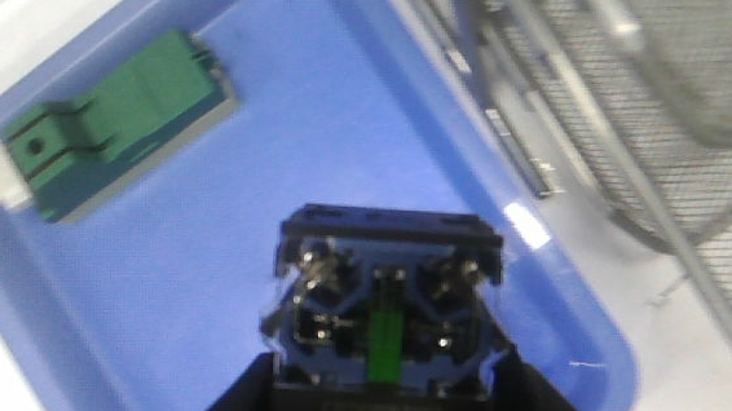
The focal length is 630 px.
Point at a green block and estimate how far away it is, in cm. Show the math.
Pixel: (78, 147)
Endpoints: (26, 178), (220, 70)
Size in pixels = sqrt((220 - 26)**2 + (178 - 70)**2) = 222 px
Physical size ~ 11.2 cm
Depth = focal length * physical size / size in pixels = 630 * 11.2 / 222 = 31.8 cm
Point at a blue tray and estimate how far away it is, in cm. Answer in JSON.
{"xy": [127, 309], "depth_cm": 36.0}
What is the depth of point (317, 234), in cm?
10.4
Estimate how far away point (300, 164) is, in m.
0.350
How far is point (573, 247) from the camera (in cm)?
33.2
